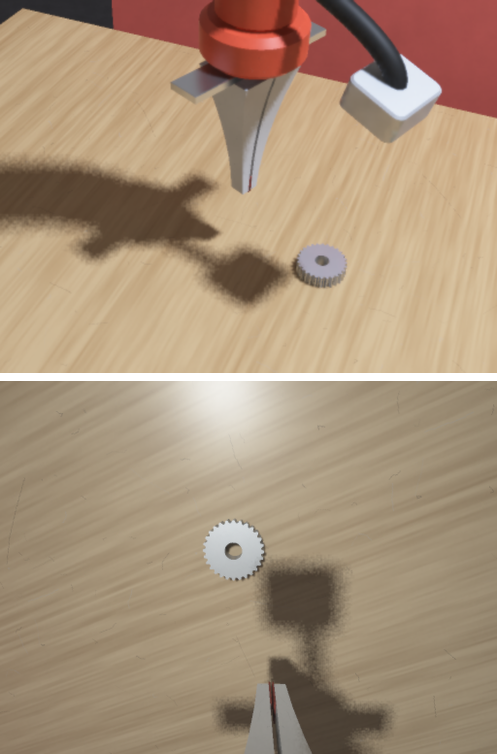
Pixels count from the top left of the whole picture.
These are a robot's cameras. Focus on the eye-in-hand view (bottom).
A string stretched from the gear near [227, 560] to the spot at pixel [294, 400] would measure 4 inches.
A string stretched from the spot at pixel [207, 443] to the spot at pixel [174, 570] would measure 3 inches.
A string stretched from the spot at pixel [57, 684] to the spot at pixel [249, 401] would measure 10 inches.
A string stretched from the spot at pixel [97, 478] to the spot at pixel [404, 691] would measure 11 inches.
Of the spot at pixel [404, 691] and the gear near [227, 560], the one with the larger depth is the spot at pixel [404, 691].
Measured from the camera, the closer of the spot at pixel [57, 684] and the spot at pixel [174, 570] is the spot at pixel [174, 570].
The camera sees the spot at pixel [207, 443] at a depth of 6 inches.
